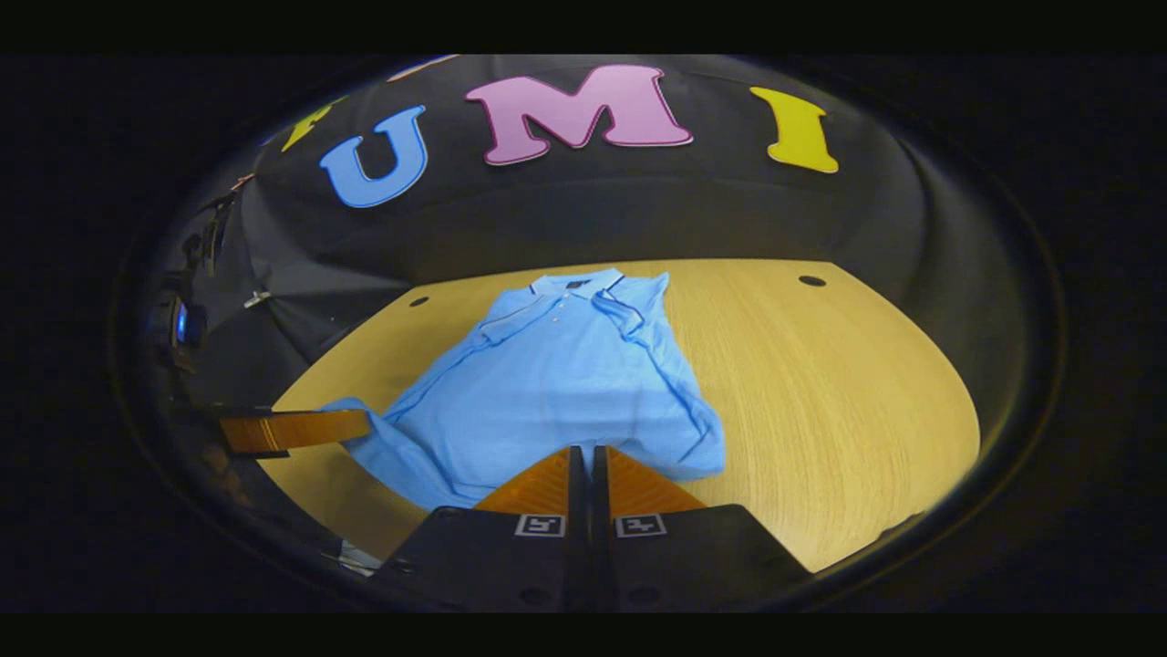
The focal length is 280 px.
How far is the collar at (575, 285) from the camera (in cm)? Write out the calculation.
Physical span: about 16.9 cm
Opposite edges: (531, 291), (617, 281)
Span in the image = sqrt((617 - 531)^2 + (291 - 281)^2) = 87 px
Depth = focal length * physical span / span in the image = 280 * 16.9 / 87 = 54.4 cm
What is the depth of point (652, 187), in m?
0.433
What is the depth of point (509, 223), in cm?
54.1
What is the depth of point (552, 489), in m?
0.097
